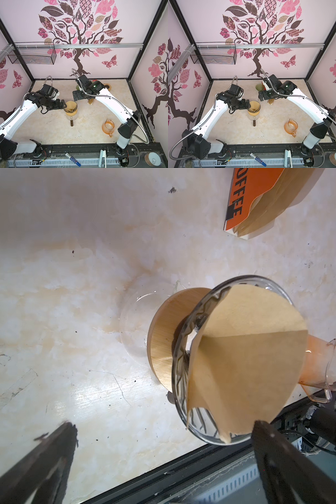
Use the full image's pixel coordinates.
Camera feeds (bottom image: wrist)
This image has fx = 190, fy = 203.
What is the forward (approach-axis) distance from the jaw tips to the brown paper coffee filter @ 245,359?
About 7.1 cm.

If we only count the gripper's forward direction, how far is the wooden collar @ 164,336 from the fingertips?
Looks like 8.3 cm.

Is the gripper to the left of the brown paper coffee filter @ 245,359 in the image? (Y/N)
Y

